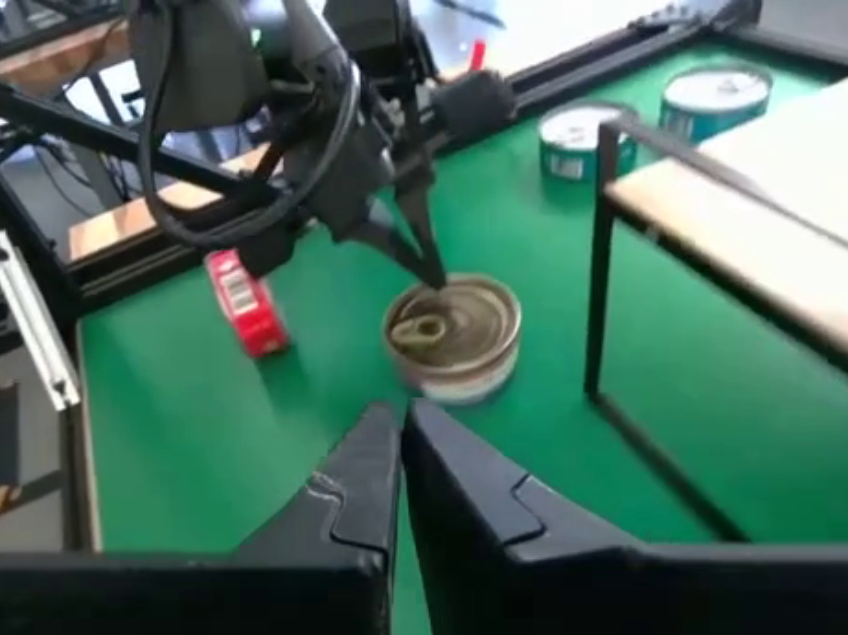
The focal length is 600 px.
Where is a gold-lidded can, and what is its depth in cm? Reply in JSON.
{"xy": [453, 335], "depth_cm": 39.3}
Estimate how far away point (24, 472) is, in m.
1.550
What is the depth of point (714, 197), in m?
0.245
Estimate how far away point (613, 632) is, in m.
0.041
